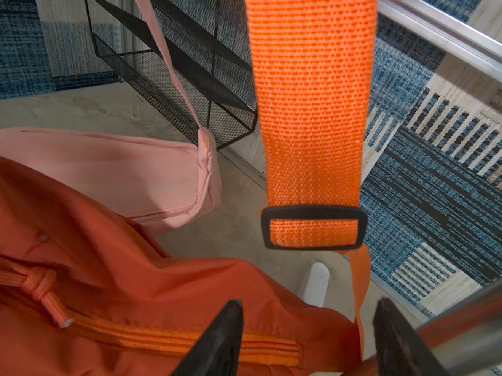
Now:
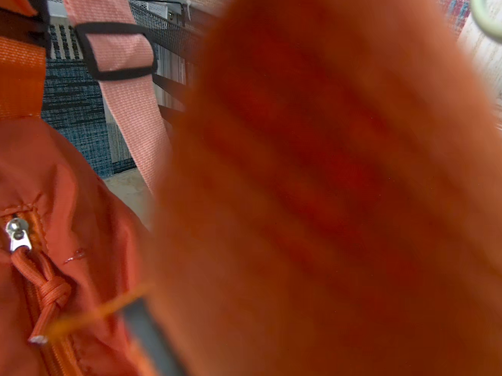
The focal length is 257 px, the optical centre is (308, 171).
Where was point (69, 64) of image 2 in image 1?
out of view
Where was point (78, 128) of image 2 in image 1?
out of view
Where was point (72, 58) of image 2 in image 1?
out of view
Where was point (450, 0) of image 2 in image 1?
out of view
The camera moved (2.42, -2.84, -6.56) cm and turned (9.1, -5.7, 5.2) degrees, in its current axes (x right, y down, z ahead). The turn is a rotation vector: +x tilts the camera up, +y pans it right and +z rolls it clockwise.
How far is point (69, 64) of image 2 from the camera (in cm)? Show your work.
In image 1: out of view, so can't triangulate
Depth ≈ 54.2 cm
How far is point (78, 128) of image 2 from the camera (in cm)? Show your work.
In image 1: out of view, so can't triangulate
Depth ≈ 60.7 cm
